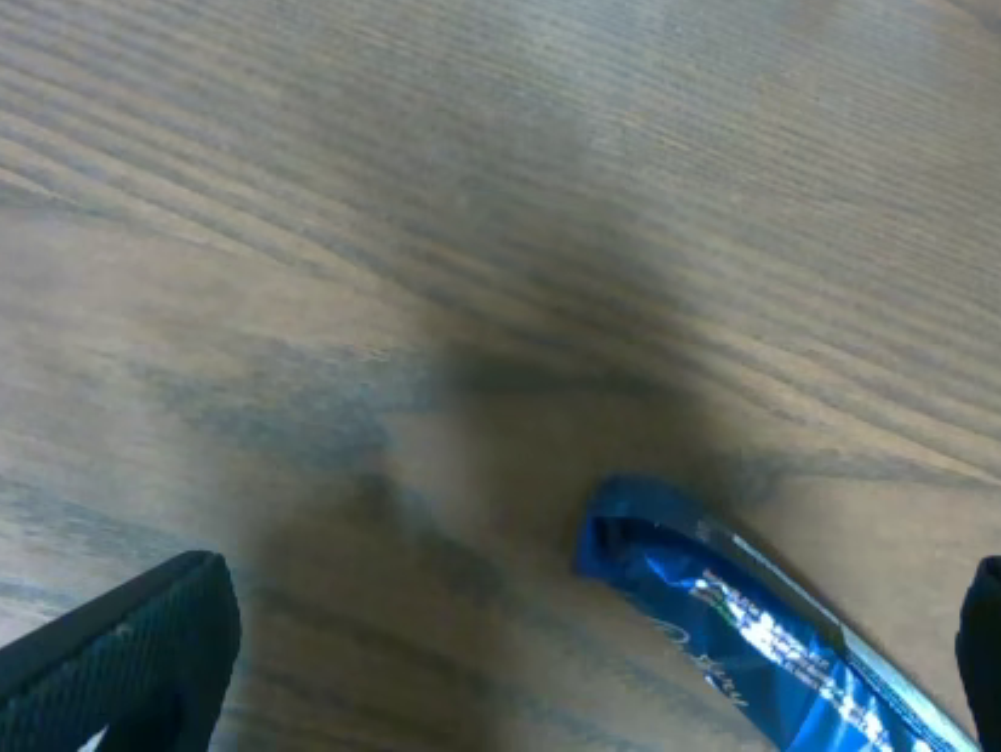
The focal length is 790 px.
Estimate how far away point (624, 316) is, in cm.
22.1
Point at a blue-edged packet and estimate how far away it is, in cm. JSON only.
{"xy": [820, 692], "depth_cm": 18.0}
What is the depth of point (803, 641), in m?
0.18
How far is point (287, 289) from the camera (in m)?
0.20
